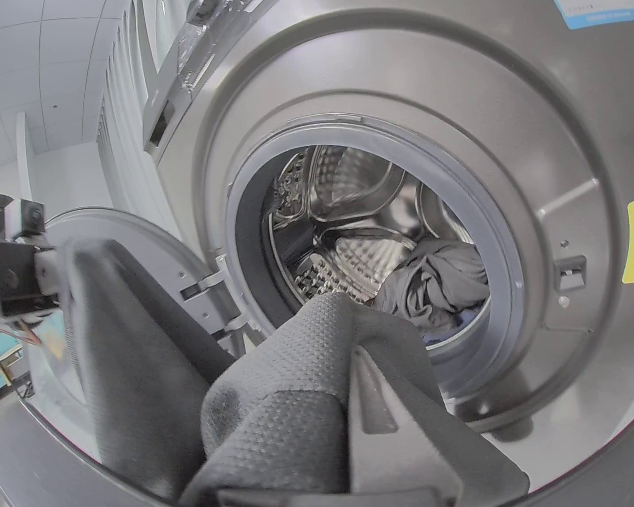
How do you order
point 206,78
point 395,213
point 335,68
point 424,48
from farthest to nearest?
1. point 395,213
2. point 206,78
3. point 335,68
4. point 424,48

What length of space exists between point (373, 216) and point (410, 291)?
0.703 ft

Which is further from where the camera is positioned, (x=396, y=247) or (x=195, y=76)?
(x=396, y=247)

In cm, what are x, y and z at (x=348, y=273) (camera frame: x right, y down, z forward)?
(7.7, 5.1, 57.4)

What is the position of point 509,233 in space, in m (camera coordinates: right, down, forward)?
(0.113, -0.009, 0.109)

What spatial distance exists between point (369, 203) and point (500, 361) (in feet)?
1.228

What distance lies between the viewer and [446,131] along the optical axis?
0.364 feet

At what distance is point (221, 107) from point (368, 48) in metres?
0.163

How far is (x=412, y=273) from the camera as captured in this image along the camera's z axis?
0.297 meters

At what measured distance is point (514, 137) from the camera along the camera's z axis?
0.088m

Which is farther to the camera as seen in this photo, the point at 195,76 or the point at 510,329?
the point at 195,76

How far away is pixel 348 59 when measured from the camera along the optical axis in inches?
4.67

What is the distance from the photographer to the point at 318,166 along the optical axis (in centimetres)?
51.8

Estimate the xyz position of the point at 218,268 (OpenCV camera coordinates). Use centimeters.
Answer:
(-15.4, 2.6, 34.9)

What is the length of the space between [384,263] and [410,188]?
18.7 centimetres

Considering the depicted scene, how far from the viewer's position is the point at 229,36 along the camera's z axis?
0.486ft

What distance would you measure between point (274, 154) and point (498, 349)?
0.807 ft

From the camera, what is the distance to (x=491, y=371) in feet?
0.510

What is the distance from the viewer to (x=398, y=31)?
91 millimetres

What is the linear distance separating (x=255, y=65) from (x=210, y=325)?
330 mm

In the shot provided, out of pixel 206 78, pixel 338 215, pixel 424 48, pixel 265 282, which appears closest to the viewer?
pixel 424 48

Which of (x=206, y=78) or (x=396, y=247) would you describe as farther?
(x=396, y=247)

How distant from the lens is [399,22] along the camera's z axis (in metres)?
0.088
